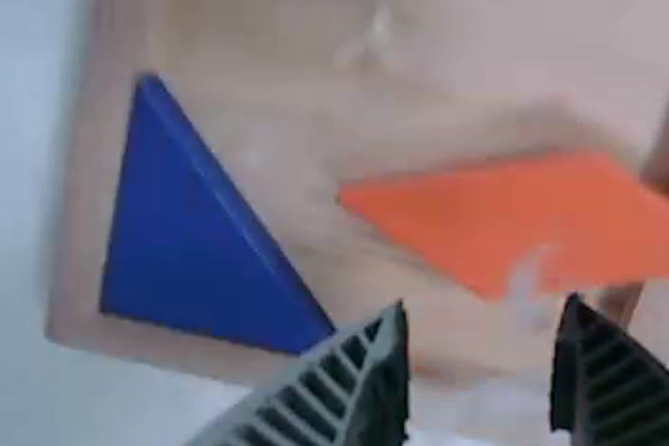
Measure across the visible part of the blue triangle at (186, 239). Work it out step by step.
Physical size ≈ 3.5 cm
Endpoints: (101, 300), (242, 200)
Size in pixels = √((242 - 101)² + (300 - 200)²) = 173 px
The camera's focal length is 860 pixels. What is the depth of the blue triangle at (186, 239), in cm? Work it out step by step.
Depth = focal length × physical size / size in pixels = 860 × 3.5 / 173 = 17.4 cm
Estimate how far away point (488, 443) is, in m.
0.183
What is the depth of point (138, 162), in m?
0.163
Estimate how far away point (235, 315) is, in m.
0.169
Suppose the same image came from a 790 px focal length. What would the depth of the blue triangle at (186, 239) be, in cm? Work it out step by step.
Depth = focal length × physical size / size in pixels = 790 × 3.5 / 173 = 16.0 cm
